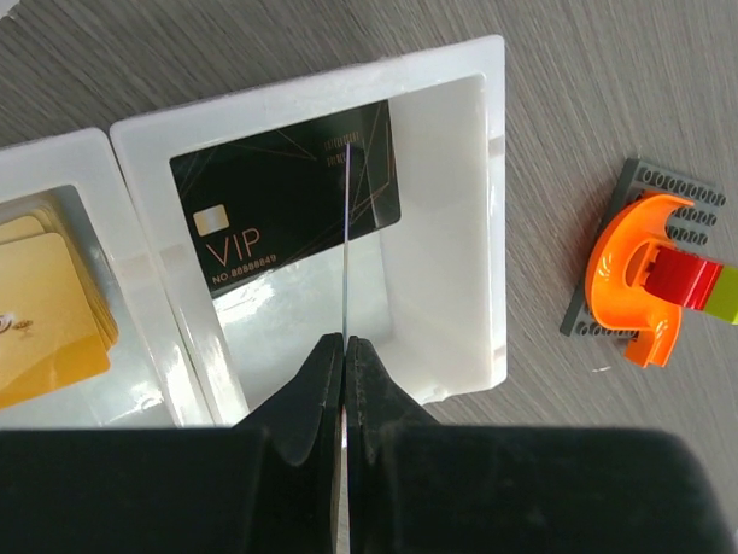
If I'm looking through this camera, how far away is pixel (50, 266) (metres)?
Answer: Roughly 0.159 m.
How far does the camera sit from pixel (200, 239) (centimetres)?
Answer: Roughly 17.8 cm.
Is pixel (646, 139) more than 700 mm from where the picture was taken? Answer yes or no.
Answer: No.
